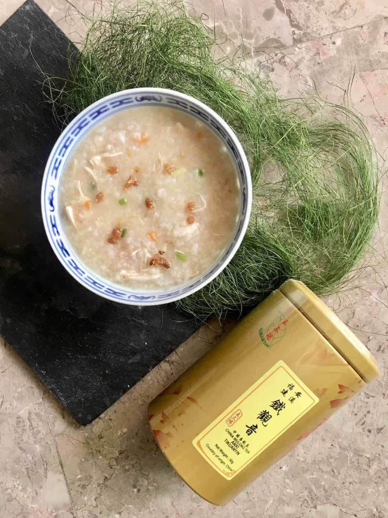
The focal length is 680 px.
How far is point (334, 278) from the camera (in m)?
0.412
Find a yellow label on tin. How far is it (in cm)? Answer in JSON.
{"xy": [254, 421], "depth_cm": 36.1}
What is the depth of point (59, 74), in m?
0.403
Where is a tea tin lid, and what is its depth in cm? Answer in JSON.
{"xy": [331, 329], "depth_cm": 35.7}
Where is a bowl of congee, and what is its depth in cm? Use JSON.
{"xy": [147, 197], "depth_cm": 35.8}
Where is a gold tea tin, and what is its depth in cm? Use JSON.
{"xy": [258, 393], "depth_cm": 36.2}
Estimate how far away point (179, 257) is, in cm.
36.1
